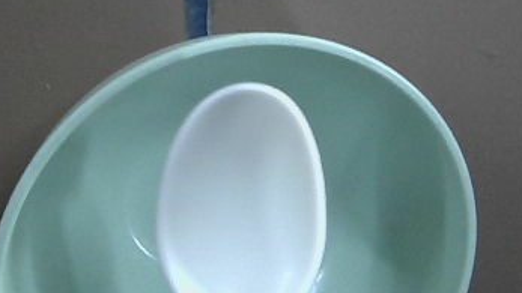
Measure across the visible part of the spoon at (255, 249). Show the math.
Real size ≈ 3.4 cm
Opposite edges: (158, 249), (324, 249)
Size in pixels = 324 - 158 = 166 px
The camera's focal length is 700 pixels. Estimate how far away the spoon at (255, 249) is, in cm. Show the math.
Depth = focal length · real size / size in pixels = 700 · 3.4 / 166 = 14.3 cm
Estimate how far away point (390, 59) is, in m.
0.244
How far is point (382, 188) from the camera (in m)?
0.224
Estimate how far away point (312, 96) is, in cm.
20.9
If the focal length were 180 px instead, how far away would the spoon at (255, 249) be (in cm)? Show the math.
Depth = focal length · real size / size in pixels = 180 · 3.4 / 166 = 3.7 cm
